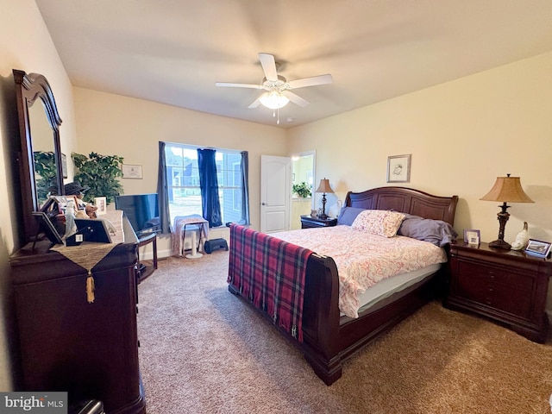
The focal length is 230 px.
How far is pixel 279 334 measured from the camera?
6.85 feet

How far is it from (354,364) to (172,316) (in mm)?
1773

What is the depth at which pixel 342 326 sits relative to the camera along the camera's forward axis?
1.68 meters

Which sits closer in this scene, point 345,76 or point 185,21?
point 185,21

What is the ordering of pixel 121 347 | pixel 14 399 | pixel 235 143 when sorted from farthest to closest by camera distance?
pixel 235 143 > pixel 121 347 > pixel 14 399

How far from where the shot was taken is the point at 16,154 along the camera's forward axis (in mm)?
1215

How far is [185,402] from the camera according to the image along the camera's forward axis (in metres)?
1.43

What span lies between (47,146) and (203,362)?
1965 millimetres

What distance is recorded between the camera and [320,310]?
1.63 m

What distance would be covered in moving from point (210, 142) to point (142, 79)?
1.63m

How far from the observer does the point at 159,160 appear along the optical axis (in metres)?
3.99

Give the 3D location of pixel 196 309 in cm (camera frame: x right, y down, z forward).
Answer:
(-87, 112, 249)

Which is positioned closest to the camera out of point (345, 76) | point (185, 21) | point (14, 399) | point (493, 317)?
point (14, 399)

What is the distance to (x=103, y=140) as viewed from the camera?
353 cm

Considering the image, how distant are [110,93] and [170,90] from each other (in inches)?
40.8

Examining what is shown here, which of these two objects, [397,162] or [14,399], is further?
[397,162]

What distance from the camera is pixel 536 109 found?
2.34 m

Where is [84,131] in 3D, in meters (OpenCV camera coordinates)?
(-2.86, -1.13, 3.40)

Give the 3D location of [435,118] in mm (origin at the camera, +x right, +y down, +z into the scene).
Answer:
(2148, -1194, 3072)

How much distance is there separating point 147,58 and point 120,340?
2686 mm

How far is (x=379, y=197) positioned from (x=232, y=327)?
2.86m

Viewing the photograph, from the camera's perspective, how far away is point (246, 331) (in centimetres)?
212

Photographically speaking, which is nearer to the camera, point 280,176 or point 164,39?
point 164,39
